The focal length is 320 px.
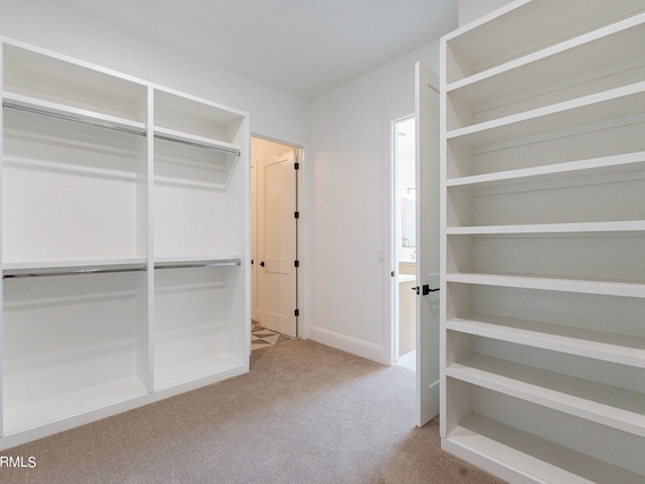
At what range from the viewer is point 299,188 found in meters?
4.09

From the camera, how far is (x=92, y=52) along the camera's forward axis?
8.24ft

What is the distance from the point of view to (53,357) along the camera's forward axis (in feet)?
7.59

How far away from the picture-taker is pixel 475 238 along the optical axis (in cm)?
217

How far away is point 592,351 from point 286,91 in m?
3.66

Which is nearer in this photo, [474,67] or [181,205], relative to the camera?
[474,67]

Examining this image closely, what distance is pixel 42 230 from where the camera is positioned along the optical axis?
2269 millimetres

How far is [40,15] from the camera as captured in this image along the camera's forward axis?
2.29 meters

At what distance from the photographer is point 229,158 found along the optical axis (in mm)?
3145

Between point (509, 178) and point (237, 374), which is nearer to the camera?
point (509, 178)

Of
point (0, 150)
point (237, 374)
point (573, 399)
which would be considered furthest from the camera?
point (237, 374)

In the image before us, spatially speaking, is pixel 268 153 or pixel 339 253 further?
pixel 268 153

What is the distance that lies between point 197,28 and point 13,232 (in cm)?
209

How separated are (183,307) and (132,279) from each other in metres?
0.52

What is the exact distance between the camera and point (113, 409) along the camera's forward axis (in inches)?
88.6

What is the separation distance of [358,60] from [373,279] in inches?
86.9

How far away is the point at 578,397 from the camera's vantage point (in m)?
1.54

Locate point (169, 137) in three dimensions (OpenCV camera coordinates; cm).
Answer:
(-125, -85, 261)

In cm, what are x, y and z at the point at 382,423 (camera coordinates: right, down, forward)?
(41, 124, 220)

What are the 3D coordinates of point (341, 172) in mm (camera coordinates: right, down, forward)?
(219, -797, 3717)

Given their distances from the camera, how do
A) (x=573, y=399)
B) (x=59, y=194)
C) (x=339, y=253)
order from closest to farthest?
(x=573, y=399) → (x=59, y=194) → (x=339, y=253)

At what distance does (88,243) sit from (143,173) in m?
0.67

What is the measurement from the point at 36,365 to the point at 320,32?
3.36 metres
